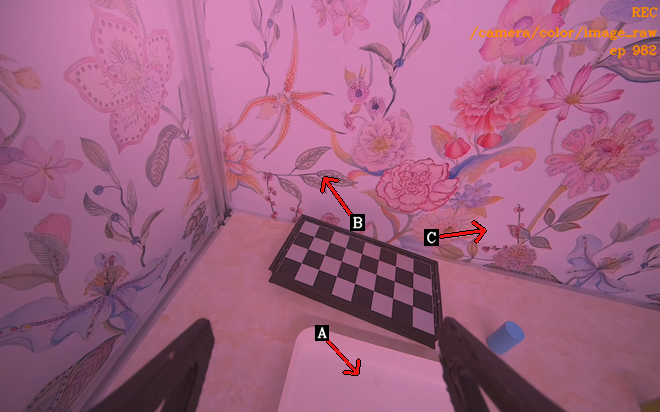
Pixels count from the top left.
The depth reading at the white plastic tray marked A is 0.348 m.
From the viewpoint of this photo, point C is 0.522 m away.
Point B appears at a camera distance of 0.513 m.
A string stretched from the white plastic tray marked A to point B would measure 0.339 m.
